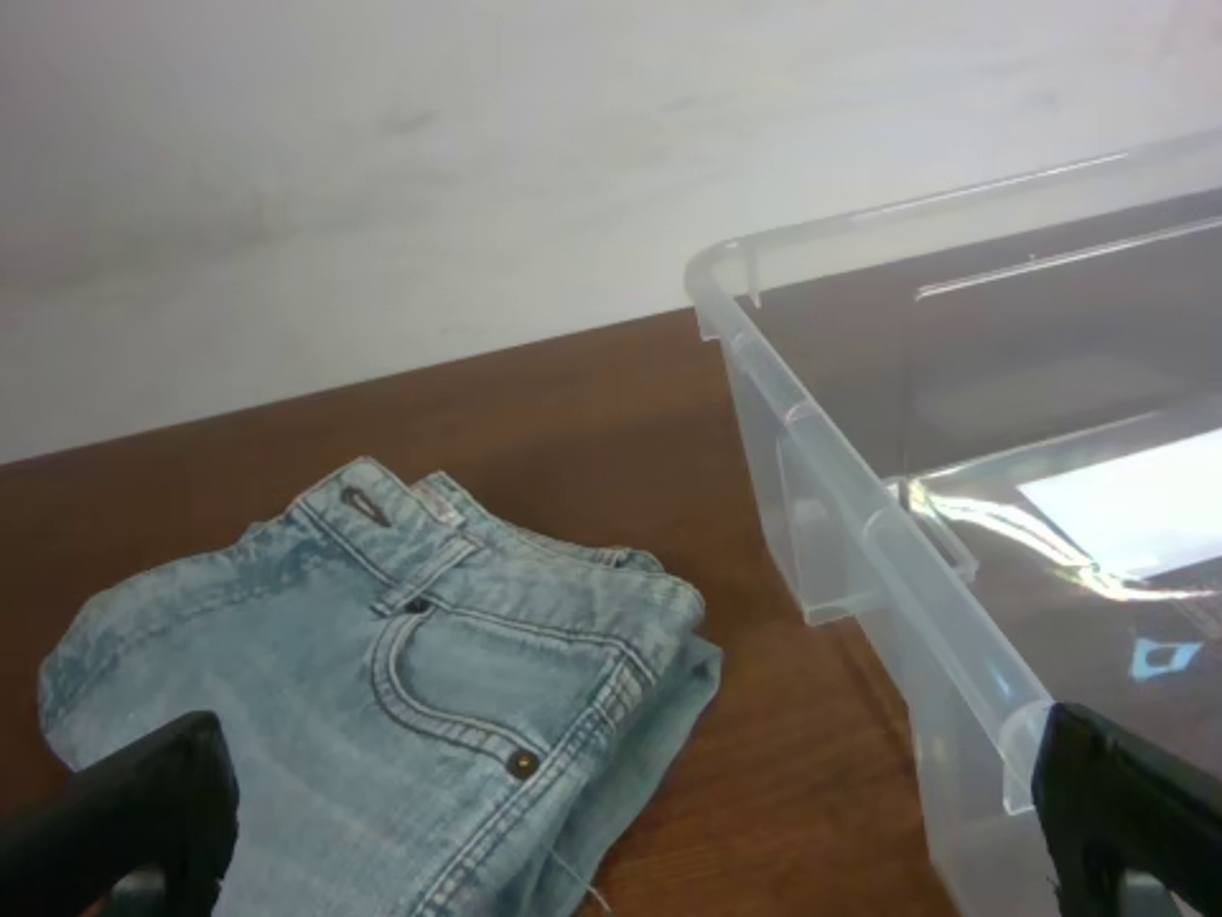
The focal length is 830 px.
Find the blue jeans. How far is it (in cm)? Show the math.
Pixel: (449, 666)
Edges: (42, 687), (714, 687)
Apparent size = 714 − 42 = 672 px
Actual size ≈ 25.6 cm
Depth = focal length × actual size ÷ apparent size = 830 × 25.6 ÷ 672 = 31.6 cm
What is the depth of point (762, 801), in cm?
27.8
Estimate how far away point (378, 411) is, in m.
0.58
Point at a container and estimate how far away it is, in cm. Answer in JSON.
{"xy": [1088, 365], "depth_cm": 39.1}
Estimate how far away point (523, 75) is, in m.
0.54
